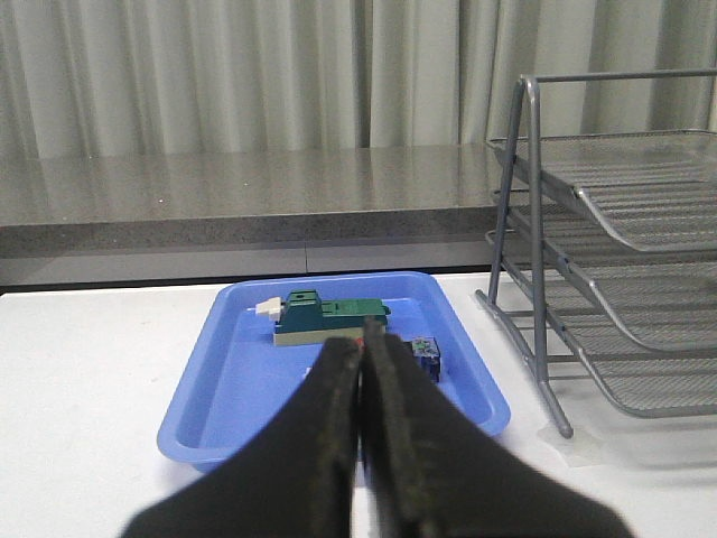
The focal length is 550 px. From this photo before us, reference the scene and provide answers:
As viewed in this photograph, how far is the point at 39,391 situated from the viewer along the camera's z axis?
1.701 ft

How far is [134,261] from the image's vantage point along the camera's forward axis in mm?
746

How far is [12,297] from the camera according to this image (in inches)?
28.88

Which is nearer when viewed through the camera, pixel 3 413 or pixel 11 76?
pixel 3 413

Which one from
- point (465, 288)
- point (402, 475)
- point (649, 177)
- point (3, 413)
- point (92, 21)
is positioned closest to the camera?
point (402, 475)

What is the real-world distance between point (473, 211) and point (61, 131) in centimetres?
100.7

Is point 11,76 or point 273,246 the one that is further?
point 11,76

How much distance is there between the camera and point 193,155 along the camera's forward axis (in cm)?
125.7

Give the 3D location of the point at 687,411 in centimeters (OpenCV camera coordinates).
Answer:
(22.6, 11.5, 38.1)

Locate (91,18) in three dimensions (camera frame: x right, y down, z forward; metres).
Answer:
(-0.571, -0.480, 1.180)

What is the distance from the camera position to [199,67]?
49.52 inches

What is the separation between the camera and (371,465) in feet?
0.315

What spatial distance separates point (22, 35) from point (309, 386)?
1.365 meters

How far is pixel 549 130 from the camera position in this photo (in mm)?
1332

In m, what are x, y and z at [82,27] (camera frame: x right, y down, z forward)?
(-0.591, -0.462, 1.182)

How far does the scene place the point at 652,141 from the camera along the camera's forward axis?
0.670m

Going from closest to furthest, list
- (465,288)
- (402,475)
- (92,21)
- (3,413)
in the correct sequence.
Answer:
(402,475)
(3,413)
(465,288)
(92,21)

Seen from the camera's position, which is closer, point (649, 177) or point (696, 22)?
point (649, 177)

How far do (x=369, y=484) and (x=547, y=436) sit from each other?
14.91 inches

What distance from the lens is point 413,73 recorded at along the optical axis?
4.094 feet

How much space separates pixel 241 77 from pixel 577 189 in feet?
3.260

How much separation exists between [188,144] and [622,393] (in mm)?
1096

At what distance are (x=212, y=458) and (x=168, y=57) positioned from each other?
3.503 ft
